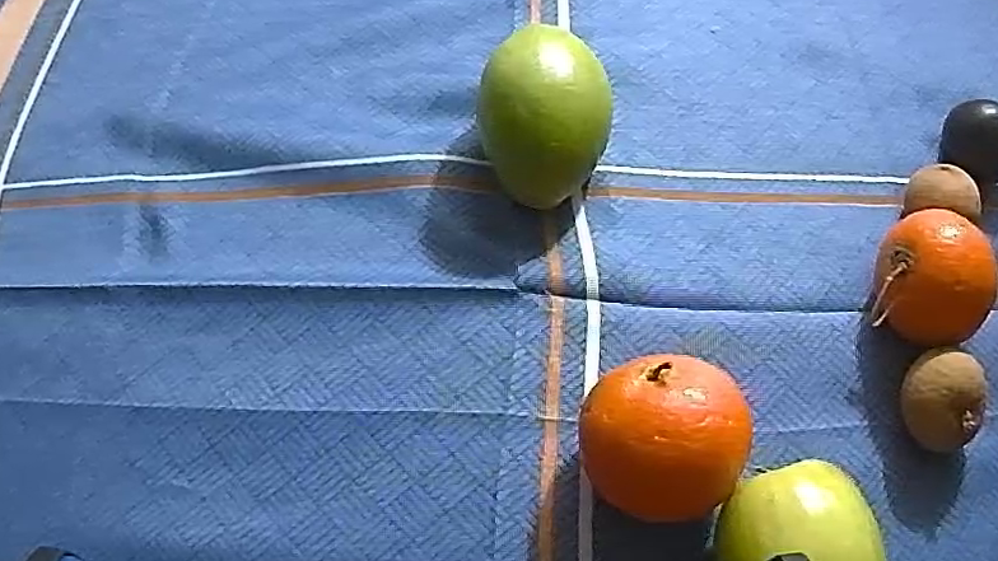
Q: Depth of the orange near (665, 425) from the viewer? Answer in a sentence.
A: In camera coordinates, the orange near (665, 425) has a depth of 0.156 metres.
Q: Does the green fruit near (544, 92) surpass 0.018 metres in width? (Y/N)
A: Y
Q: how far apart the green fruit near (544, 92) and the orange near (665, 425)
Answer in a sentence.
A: The segment joining the green fruit near (544, 92) and the orange near (665, 425) has a length of 0.092 metres.
